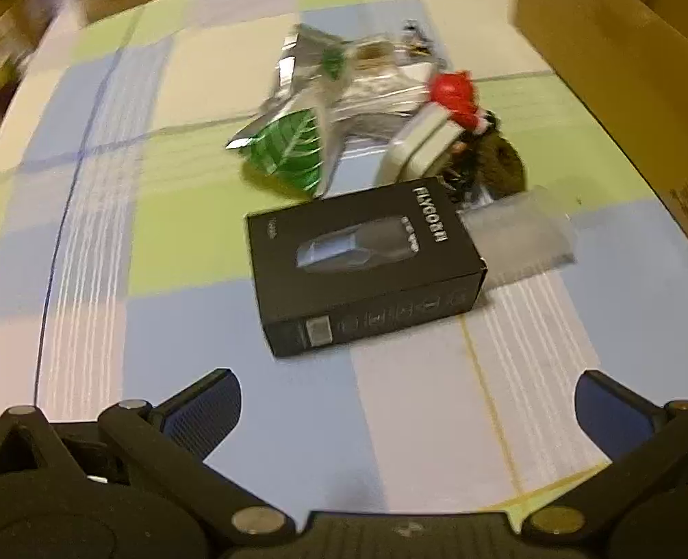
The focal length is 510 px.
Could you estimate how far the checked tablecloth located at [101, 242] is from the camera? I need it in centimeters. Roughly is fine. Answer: 37
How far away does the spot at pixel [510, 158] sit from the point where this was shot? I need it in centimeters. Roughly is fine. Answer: 35
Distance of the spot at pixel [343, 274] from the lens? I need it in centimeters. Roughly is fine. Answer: 28
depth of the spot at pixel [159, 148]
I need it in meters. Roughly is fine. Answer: 0.42
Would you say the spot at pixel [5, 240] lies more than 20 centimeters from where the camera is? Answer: yes
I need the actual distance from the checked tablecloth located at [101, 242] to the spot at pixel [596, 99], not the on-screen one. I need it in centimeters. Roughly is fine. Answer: 42
